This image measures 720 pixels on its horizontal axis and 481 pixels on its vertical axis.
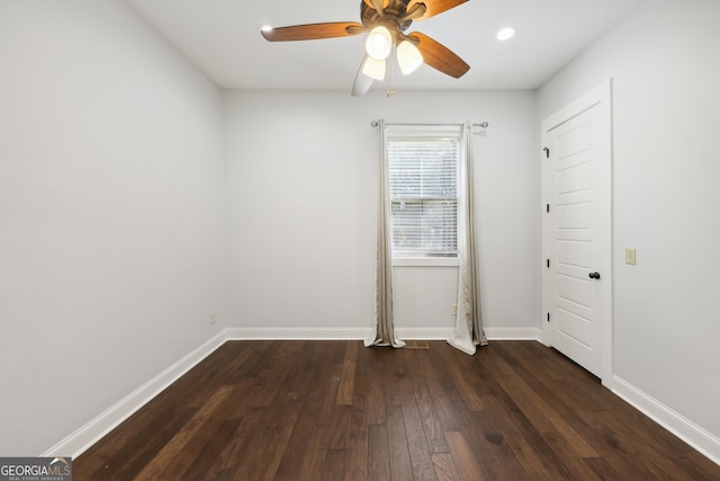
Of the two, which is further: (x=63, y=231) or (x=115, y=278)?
(x=115, y=278)

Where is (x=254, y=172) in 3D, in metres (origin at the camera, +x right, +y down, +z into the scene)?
(-1.19, -0.76, 3.07)

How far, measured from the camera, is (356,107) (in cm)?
304

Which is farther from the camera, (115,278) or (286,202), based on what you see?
(286,202)

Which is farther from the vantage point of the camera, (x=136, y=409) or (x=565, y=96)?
(x=565, y=96)

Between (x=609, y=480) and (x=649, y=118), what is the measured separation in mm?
2158

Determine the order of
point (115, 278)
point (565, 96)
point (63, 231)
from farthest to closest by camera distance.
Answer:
point (565, 96) > point (115, 278) > point (63, 231)

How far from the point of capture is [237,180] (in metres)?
3.08

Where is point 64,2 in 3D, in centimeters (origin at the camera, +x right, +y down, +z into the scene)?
(-160, -129, 148)

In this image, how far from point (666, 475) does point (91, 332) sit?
319 centimetres

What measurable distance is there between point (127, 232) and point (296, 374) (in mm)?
1670

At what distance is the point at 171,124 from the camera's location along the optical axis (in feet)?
7.49

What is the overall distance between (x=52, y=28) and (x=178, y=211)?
4.12ft

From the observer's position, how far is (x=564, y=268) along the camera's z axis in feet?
8.64

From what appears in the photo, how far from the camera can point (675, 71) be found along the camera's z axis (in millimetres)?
1652

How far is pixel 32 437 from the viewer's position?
4.33ft

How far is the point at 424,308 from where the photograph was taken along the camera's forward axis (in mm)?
3092

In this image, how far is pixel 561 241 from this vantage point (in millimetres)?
2654

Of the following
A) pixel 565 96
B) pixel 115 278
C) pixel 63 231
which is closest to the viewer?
pixel 63 231

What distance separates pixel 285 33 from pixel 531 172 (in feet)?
9.32

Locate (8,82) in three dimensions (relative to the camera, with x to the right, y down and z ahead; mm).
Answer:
(-1618, -725, 1255)

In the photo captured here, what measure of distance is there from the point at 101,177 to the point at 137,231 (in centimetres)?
41

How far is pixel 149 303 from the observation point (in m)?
2.04
